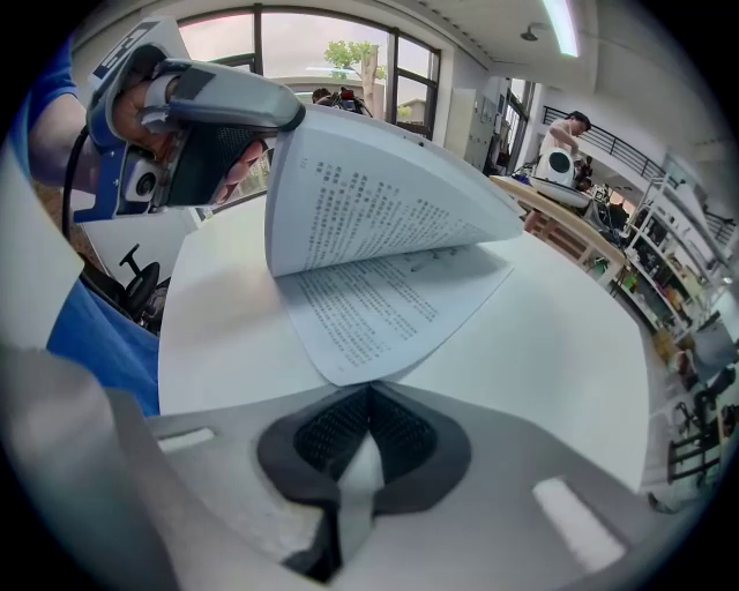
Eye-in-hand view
1. Please estimate how far the surface at 275,339 lies from the flat printed page located at 381,306. Roughly is fine. Answer in a sentence.
Measured point to point, the surface at 275,339 and the flat printed page located at 381,306 are 9 cm apart.
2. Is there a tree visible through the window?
Yes, a green tree can be seen outside the window.
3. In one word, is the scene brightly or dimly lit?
Brightly
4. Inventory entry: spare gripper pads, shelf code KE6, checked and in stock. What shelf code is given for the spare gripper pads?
KE6
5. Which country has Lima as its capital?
Peru
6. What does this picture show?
A wide-angle view from a gripper shows printed pages on a white table, with another hand-held gripper lifting one side, in a busy workshop-like room.
